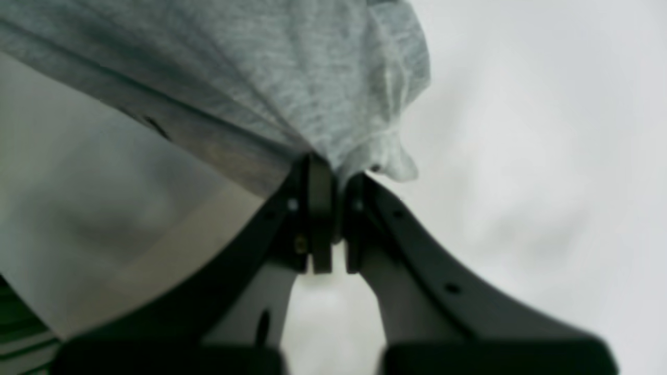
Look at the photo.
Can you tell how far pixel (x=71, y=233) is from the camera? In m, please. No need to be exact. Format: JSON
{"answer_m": 0.14}
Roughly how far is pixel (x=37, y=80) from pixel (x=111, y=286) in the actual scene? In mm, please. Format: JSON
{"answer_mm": 110}
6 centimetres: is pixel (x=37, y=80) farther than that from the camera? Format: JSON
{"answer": true}
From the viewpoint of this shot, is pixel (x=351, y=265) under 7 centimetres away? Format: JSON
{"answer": false}
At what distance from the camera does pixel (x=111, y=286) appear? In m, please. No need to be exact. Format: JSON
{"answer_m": 0.14}
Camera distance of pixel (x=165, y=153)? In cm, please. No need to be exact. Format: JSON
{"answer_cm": 14}
